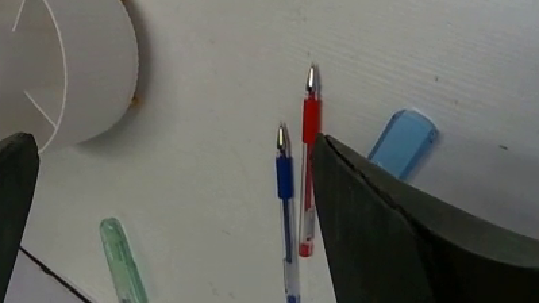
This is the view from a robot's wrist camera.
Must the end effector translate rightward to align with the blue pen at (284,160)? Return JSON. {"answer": true}
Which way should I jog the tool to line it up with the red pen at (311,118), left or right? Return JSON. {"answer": "right"}
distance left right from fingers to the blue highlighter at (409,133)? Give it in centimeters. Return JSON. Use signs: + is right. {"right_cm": 13.2}
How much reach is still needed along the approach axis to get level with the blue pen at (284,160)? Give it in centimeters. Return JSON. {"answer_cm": 11.4}
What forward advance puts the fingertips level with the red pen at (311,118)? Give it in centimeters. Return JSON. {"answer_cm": 12.6}
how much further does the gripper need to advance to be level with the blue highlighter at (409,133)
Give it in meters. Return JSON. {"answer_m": 0.095}
